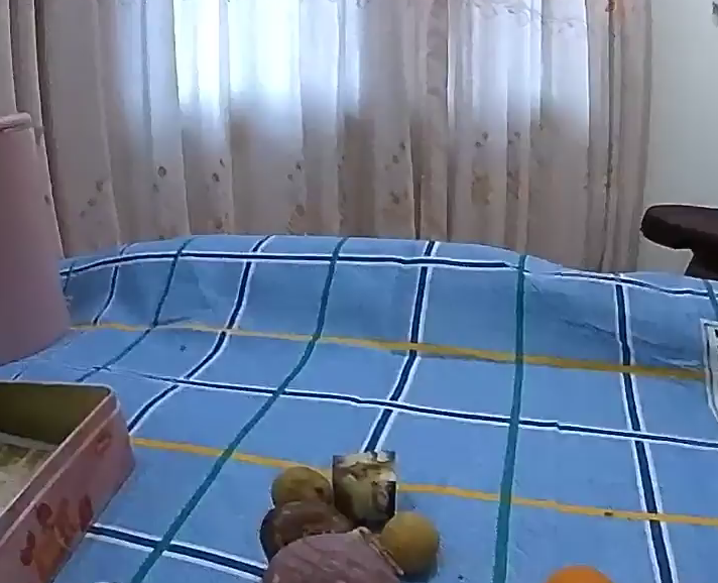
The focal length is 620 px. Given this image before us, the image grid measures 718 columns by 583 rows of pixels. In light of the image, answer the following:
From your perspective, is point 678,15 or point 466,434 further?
point 678,15

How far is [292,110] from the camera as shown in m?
1.38

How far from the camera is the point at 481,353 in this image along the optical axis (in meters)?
0.44

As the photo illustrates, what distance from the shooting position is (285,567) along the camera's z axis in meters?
0.19

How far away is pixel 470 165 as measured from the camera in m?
1.78

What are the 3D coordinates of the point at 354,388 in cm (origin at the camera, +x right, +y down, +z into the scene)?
(-0.3, 6.5, 41.0)

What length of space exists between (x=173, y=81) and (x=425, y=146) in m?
0.70

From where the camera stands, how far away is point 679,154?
2.30 meters

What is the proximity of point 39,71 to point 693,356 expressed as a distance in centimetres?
113.9

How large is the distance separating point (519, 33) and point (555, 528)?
1.86 metres

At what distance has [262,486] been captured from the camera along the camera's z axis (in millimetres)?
308

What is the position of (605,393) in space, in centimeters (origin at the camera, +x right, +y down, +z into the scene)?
(16.4, 6.4, 38.6)

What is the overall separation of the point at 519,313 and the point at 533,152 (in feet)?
5.66

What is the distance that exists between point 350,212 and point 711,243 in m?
1.18

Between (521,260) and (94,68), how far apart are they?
0.94 meters

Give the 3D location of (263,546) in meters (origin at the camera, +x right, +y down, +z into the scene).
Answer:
(-0.041, 0.104, 0.240)

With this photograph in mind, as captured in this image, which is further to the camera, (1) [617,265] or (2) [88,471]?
(1) [617,265]

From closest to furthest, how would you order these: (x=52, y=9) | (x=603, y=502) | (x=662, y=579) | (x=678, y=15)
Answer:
(x=662, y=579) → (x=603, y=502) → (x=52, y=9) → (x=678, y=15)

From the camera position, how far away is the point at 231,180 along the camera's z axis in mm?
1375

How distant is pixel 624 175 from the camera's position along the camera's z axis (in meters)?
2.31

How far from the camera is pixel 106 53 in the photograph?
1075mm

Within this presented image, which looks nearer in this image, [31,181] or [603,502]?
[603,502]

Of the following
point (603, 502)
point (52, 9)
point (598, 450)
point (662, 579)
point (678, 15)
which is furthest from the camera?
point (678, 15)
